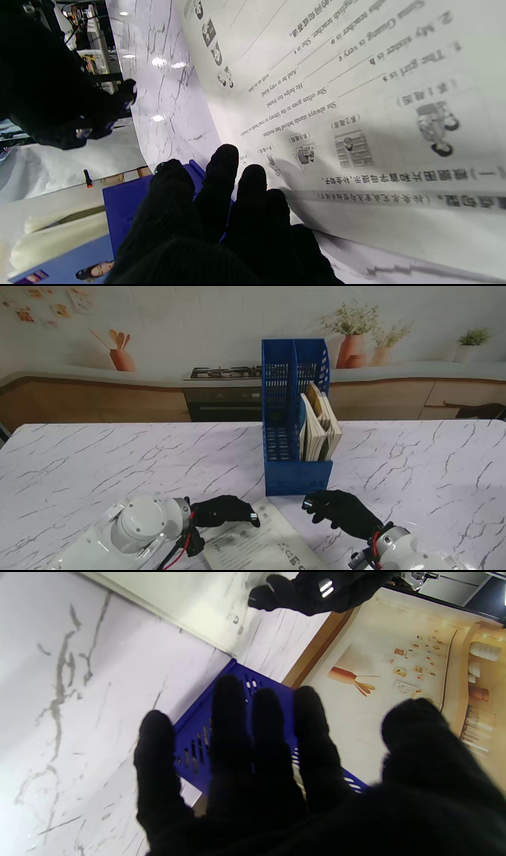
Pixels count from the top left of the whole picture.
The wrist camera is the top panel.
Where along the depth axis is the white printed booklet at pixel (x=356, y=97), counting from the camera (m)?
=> Around 0.106 m.
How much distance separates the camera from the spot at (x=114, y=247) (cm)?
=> I'd say 20.2 cm.
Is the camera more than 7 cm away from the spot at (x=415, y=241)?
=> Yes
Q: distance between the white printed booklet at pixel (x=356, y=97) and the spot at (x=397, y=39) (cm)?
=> Looks like 2.7 cm.
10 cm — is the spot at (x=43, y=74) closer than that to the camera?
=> No
